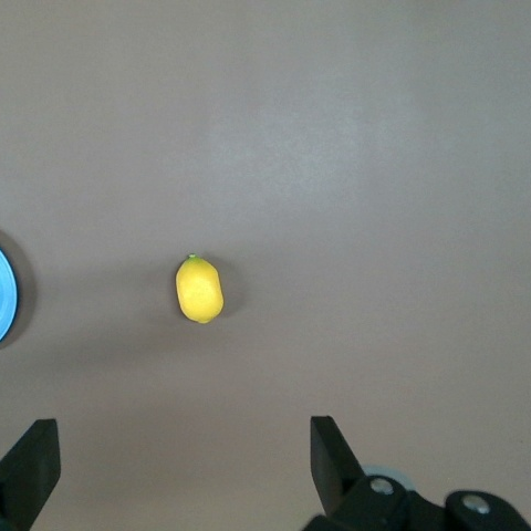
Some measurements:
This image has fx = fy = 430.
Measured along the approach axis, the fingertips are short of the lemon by 38.1 centimetres.
